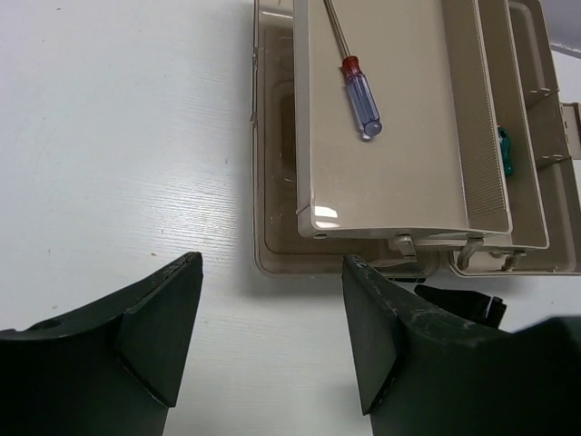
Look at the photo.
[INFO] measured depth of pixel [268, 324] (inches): 17.8
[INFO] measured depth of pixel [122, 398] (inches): 3.1
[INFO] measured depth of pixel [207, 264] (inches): 17.6
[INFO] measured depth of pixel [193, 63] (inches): 19.6
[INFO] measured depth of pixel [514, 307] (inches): 21.5
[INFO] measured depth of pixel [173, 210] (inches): 17.8
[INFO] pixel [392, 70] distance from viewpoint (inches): 13.0
